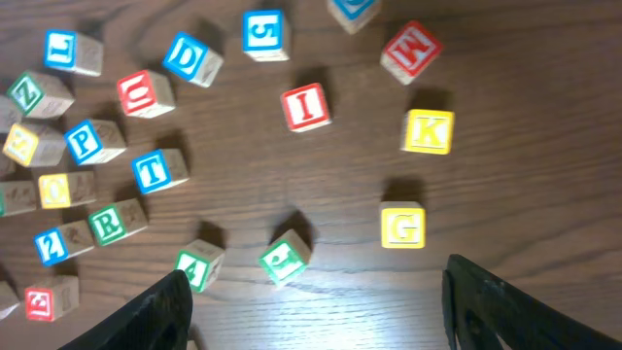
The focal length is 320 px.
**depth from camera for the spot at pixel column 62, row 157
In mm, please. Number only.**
312

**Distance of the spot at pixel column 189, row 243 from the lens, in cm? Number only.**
28.0

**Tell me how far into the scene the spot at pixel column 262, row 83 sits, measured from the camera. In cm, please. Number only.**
27.4

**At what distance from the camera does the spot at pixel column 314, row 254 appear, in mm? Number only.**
278

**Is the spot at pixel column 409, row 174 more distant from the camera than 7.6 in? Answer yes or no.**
yes

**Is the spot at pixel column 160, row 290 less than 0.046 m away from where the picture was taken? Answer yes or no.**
no

